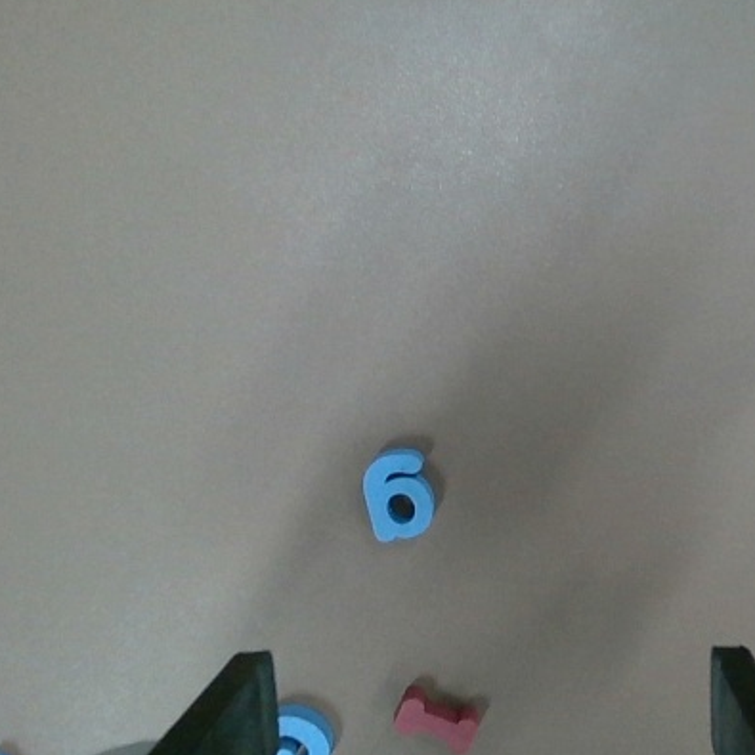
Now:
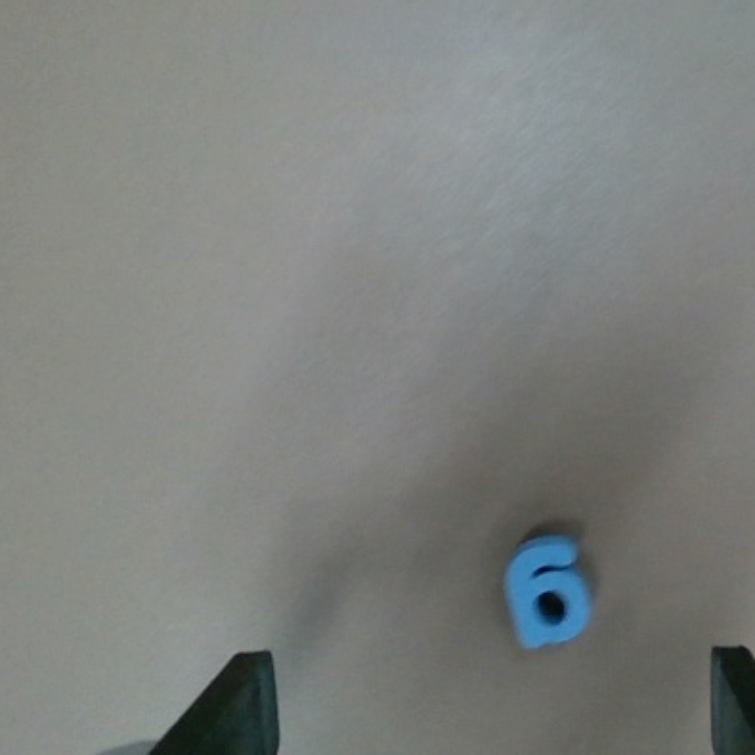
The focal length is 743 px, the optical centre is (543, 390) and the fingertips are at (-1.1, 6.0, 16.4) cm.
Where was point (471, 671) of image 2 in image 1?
[333, 560]
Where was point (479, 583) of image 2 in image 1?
[341, 485]
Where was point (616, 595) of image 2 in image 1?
[459, 501]
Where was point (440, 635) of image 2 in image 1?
[307, 528]
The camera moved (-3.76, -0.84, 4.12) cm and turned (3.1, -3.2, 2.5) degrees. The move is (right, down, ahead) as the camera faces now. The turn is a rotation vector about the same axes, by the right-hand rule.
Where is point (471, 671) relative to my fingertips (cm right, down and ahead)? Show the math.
In image 1: (333, 560)
Lens distortion: small
Corrected for the turn = (333, 560) rotated by (-3.1, 3.2, -2.5) degrees = (383, 608)
Parallax in x = 383 - 471 = -88 px
Pixels from centre = 383 - 543 = -160 px
Depth = (focal length × move right - pixels from centre × move ahead) / parallax = (743 × (-3.76) - (-160) × 4.12) / (-88) = (-2793.68 - (-659.2)) / (-88) = -2134.48 / (-88) = 24.3 cm
Right of the camera = (x - centre x) × depth / focal length = (471 - 543) × 24.3 / 743 = -2.4 cm
Down from the camera = (y - centre y) × depth / focal length = (671 - 390) × 24.3 / 743 = 9.2 cm
Offset = (right, down, depth) - fingertips = (-2.4, 9.2, 24.3) - (-1.1, 6.0, 16.4) = (-1.3, 3.2, 7.9) cm
Is that point where the fingertips would close? no
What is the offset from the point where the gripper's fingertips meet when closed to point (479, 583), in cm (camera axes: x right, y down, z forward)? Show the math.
In image 1: (341, 485)
Lens distortion: small
Corrected for the turn = (341, 485) rotated by (-3.1, 3.2, -2.5) degrees = (389, 532)
Parallax in x = 389 - 479 = -90 px
Pixels from centre = 389 - 543 = -154 px
Depth = (focal length × move right - pixels from centre × move ahead) / parallax = (743 × (-3.76) - (-154) × 4.12) / (-90) = (-2793.68 - (-634.48)) / (-90) = -2159.2 / (-90) = 24.0 cm
Right of the camera = (x - centre x) × depth / focal length = (479 - 543) × 24.0 / 743 = -2.1 cm
Down from the camera = (y - centre y) × depth / focal length = (583 - 390) × 24.0 / 743 = 6.2 cm
Offset = (right, down, depth) - fingertips = (-2.1, 6.2, 24.0) - (-1.1, 6.0, 16.4) = (-1.0, 0.2, 7.6) cm
Is that point where the fingertips would close? no
